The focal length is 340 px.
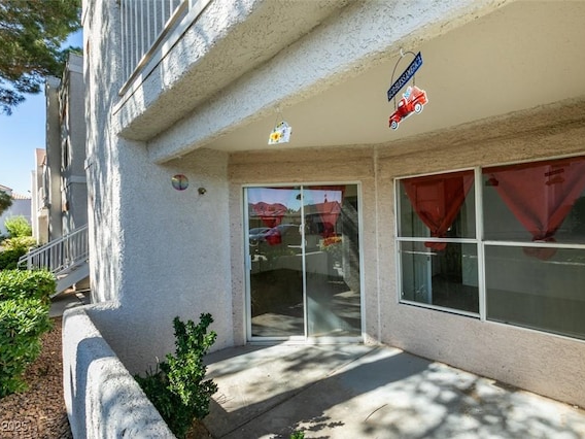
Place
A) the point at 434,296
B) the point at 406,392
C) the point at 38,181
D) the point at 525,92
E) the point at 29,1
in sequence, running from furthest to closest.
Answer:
the point at 38,181 > the point at 29,1 > the point at 434,296 > the point at 406,392 > the point at 525,92

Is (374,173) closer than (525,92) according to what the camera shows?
No

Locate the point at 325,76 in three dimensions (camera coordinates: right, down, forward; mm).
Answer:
(213, -897, 2137)

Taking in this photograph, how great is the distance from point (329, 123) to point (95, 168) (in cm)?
410

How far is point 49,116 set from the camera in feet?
50.5

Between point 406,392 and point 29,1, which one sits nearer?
point 406,392

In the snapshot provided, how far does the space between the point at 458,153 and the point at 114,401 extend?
4.55 m

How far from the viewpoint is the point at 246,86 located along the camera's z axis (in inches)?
112

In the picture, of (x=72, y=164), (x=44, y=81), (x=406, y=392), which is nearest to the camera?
(x=406, y=392)

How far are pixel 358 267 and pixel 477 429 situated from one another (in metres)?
2.78

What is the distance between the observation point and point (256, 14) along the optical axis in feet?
6.81

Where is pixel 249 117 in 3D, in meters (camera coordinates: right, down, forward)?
(-0.36, -0.86, 2.91)

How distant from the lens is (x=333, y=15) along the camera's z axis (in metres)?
2.02

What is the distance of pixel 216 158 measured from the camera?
18.3 feet

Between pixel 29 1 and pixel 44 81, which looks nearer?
pixel 29 1

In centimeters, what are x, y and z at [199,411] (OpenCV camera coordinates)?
(-85, 176, 314)

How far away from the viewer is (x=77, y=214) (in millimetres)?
10847

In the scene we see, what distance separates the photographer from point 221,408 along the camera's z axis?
3.87 meters

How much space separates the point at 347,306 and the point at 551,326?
2817 mm

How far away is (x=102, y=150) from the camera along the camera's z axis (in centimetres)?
530

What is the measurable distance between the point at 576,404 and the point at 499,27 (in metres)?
3.95

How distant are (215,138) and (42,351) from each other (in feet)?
13.4

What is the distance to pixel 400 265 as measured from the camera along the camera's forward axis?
5331 mm
